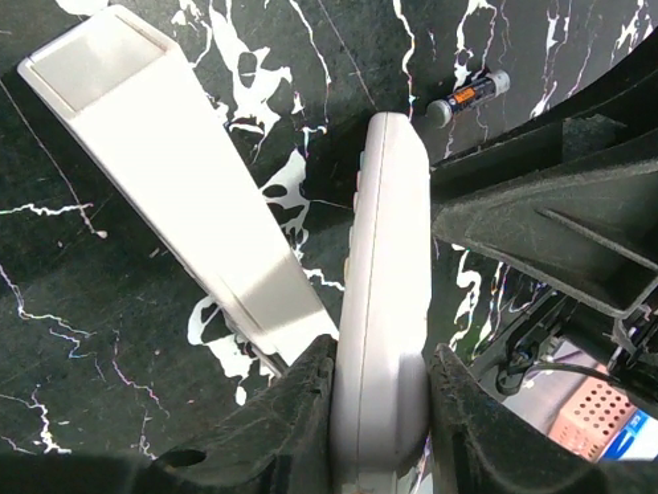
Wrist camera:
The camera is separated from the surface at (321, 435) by 10.0 cm.
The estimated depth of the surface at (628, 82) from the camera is 19.8 cm.
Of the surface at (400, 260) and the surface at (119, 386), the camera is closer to the surface at (400, 260).
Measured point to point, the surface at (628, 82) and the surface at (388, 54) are 8.7 cm apart.
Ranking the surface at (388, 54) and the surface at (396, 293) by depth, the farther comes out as the surface at (388, 54).
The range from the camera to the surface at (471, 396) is 9.8 cm.
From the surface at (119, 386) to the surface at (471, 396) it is 12.9 cm.
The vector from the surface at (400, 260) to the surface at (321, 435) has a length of 5.4 cm.
